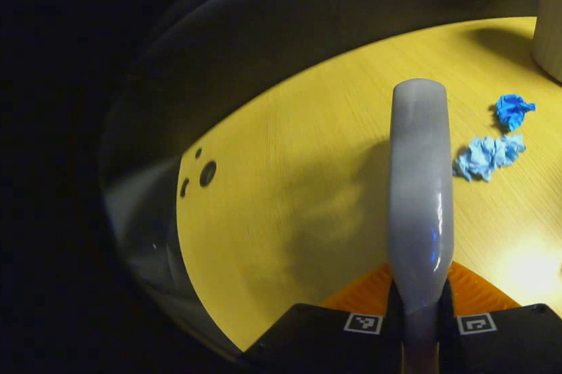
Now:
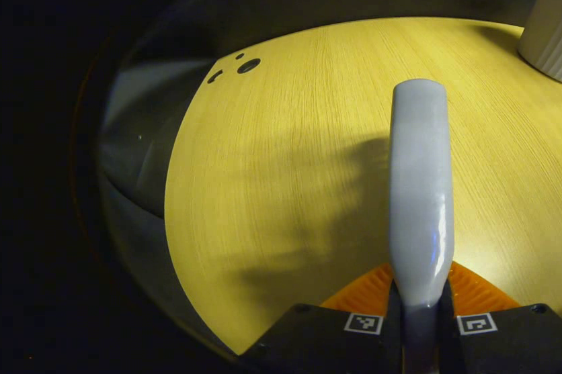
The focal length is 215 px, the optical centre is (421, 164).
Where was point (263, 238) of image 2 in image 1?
hidden
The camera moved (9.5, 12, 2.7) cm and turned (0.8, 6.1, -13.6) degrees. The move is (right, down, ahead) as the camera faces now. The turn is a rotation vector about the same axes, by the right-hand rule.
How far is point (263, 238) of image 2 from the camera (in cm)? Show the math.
In image 1: hidden, so can't triangulate
Depth by eye: about 16.3 cm
